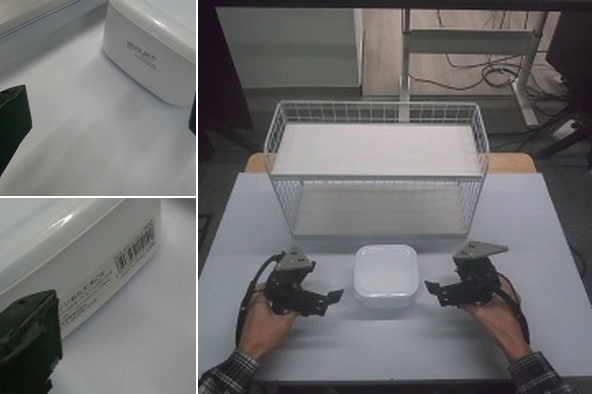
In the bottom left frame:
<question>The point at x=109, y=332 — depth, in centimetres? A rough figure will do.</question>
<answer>15 cm.</answer>
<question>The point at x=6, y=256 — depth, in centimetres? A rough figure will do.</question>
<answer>11 cm.</answer>
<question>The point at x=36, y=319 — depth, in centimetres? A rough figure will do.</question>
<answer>8 cm.</answer>
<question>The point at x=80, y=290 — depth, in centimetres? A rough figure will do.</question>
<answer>14 cm.</answer>
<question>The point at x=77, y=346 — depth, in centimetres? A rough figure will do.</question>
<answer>15 cm.</answer>
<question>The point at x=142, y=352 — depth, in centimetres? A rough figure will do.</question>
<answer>14 cm.</answer>
